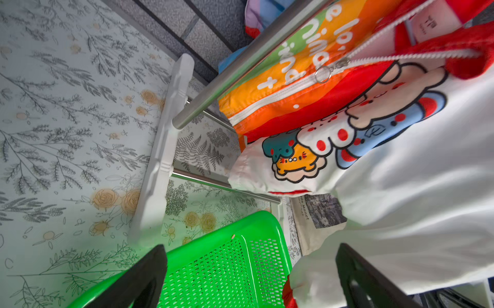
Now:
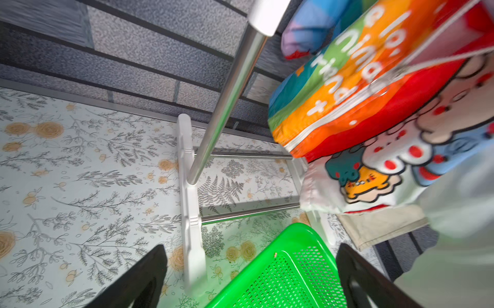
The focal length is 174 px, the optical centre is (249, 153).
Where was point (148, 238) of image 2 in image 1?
[102, 164]
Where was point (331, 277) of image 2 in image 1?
[280, 273]
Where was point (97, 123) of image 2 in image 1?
[81, 7]
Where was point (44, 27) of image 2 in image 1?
out of view
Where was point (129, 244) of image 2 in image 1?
[76, 161]
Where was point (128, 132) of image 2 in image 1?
[118, 40]
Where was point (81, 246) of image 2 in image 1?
[7, 135]
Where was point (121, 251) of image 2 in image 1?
[62, 165]
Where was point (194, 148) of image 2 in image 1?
[188, 96]
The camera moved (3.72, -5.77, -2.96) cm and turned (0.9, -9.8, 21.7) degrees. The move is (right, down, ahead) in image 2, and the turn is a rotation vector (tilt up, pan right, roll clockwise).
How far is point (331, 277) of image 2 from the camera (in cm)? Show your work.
Same point in image 1: (280, 273)
Lens distortion: small, but non-square pixels can throw off triangulation
Depth: about 38.6 cm
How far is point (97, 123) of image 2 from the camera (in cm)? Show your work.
Same point in image 1: (81, 7)
Lens distortion: small, but non-square pixels can throw off triangulation
Depth: about 40.0 cm
